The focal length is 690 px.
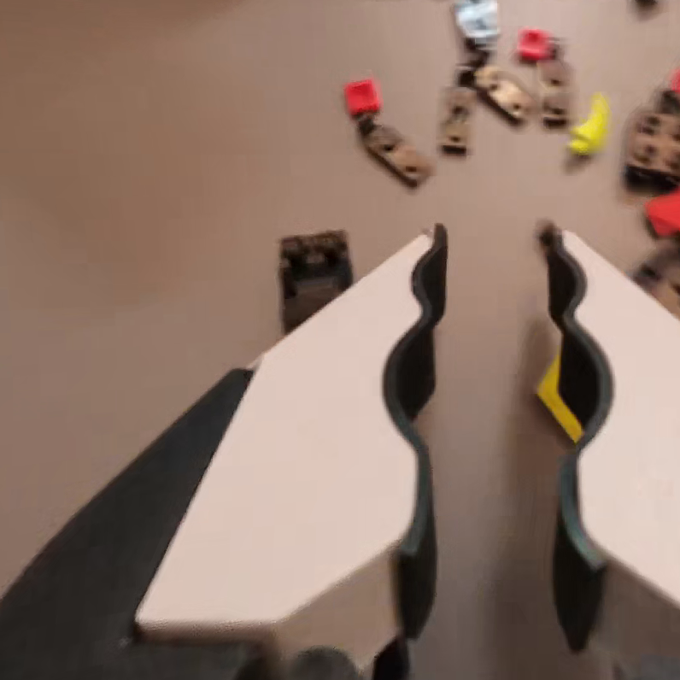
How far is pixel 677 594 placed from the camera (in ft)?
0.20

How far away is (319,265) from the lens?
0.531ft

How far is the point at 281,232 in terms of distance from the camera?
0.567ft

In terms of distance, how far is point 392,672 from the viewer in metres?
0.15

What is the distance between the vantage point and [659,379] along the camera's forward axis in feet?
0.28
